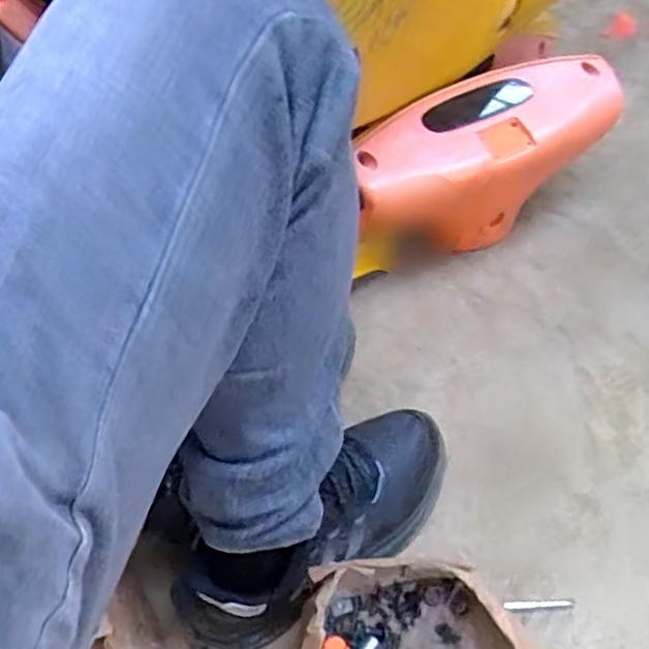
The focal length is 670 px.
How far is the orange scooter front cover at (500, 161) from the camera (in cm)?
68.3
